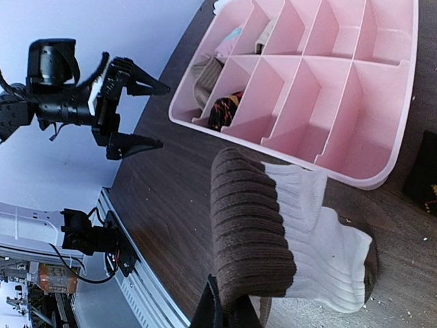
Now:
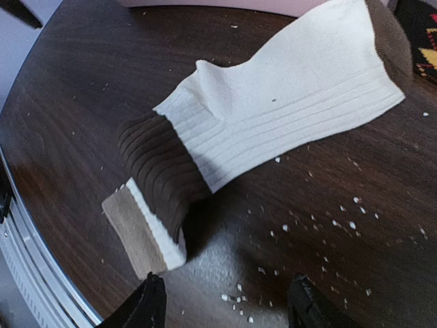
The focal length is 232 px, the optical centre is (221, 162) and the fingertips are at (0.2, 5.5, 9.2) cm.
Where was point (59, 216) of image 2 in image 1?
[171, 265]
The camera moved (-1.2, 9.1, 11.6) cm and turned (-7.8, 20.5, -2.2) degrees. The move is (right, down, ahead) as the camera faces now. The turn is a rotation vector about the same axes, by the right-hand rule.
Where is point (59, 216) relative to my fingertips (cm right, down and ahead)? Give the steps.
Same point in image 1: (171, 265)
Lens distortion: too large to triangulate
Estimated depth ≈ 20.4 cm
Right of the camera ≈ -17.6 cm
Down from the camera ≈ 5.9 cm
From the fingertips = (right, down, depth) − fingertips = (-17.6, 5.9, 20.4) − (0.2, 5.5, 9.2) = (-17.8, 0.4, 11.2) cm
Between the fingers? no
